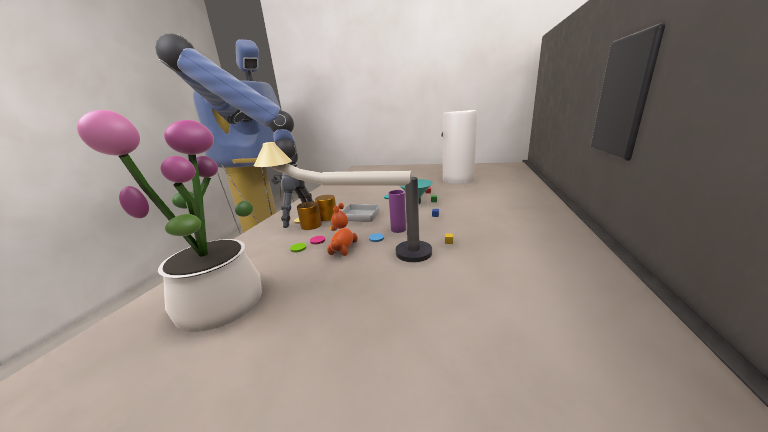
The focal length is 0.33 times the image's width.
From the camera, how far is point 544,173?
1502 mm

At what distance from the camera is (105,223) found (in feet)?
6.23

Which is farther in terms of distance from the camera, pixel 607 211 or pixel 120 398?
pixel 607 211

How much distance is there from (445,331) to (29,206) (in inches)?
92.89

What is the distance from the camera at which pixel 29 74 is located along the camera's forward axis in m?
1.55

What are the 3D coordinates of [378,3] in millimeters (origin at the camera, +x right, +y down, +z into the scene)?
(-36, -1385, 1812)

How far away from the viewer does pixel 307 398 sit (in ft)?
1.43

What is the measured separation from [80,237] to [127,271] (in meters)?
0.38

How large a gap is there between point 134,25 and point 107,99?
2.035ft

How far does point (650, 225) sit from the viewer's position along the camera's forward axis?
66.4 centimetres

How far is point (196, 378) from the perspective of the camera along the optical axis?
485mm

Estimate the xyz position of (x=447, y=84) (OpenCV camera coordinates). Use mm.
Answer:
(431, -893, 1889)

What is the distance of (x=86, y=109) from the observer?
1.79 metres

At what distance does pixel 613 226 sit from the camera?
82.2 centimetres

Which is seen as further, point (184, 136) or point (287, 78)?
point (287, 78)

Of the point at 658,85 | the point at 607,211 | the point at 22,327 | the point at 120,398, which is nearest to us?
the point at 120,398

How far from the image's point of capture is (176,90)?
7.700ft

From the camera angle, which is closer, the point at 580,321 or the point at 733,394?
the point at 733,394

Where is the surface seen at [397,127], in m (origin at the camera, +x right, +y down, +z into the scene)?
(0.101, -0.661, 2.078)

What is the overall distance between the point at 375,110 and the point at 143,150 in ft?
5.87

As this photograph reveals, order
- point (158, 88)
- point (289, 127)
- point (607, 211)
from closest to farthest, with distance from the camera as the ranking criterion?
point (607, 211) < point (289, 127) < point (158, 88)

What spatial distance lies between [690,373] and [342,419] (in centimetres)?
53.8

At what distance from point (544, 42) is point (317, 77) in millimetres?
1499
